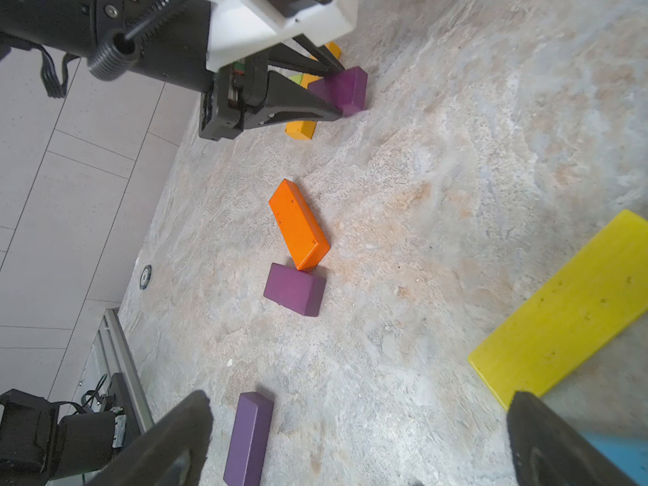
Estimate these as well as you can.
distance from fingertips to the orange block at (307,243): 16.6 cm
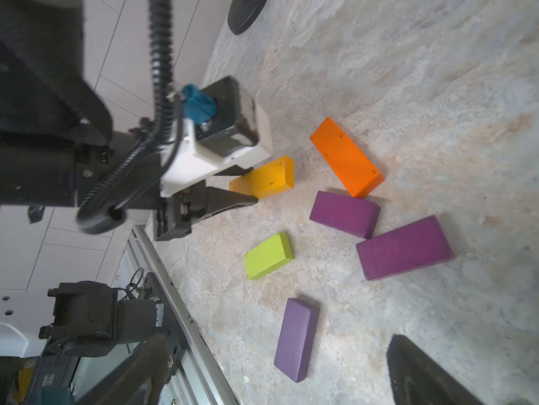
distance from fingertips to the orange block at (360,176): 15.6 cm
